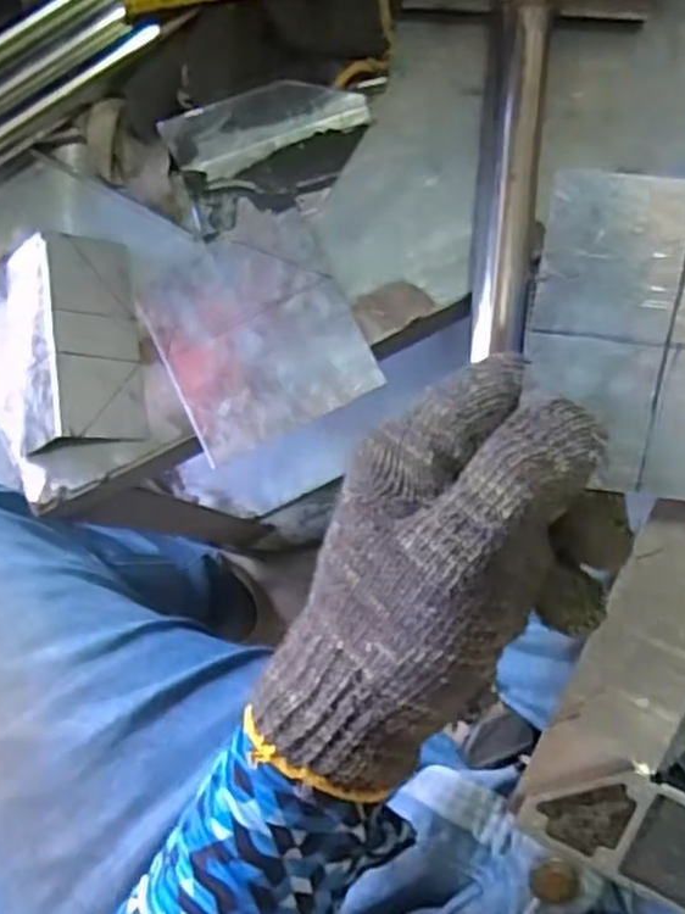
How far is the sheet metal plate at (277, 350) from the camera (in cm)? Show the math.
Endpoints: (250, 206), (348, 403)
Actual size ≈ 10.8 cm
Apparent size = √((348 − 250)² + (403 − 206)²) = 220 px
Focal length ≈ 840 px
Distance = focal length × actual size ÷ apparent size = 840 × 10.8 ÷ 220 = 41.2 cm
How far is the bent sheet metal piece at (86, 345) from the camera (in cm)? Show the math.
Endpoints: (57, 232), (84, 441)
Actual size ≈ 10.2 cm
Apparent size = √((84 − 57)² + (441 − 232)²) = 211 px
Distance = focal length × actual size ÷ apparent size = 840 × 10.2 ÷ 211 = 40.6 cm
